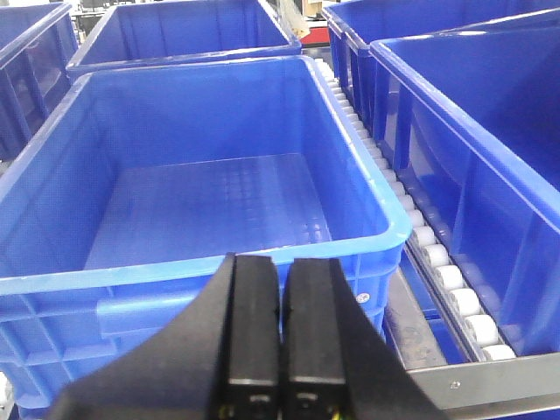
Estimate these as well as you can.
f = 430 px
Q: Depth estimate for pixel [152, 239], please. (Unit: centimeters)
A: 54.1
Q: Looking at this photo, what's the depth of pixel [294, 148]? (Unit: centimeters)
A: 68.2
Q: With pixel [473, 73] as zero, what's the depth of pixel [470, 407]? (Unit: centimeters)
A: -31.1
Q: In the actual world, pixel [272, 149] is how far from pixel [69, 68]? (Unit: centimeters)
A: 31.6
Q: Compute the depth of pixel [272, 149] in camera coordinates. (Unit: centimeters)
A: 68.5
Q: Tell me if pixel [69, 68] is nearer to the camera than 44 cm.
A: nope
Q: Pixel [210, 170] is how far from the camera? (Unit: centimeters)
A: 66.6
